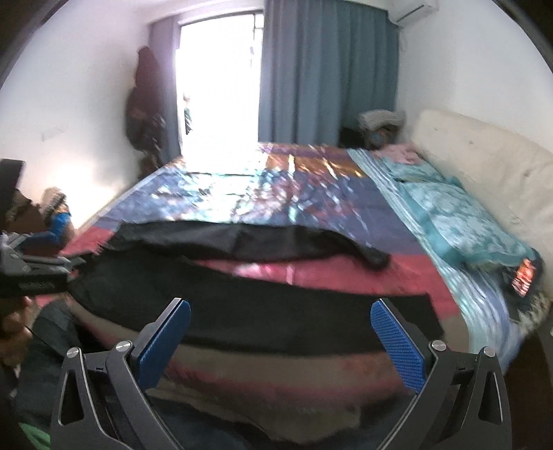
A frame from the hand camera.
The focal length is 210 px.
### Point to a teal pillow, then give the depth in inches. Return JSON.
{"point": [459, 215], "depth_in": 21.8}

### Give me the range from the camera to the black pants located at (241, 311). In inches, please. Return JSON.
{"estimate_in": 14.7}

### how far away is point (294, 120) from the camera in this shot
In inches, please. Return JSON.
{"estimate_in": 87.0}

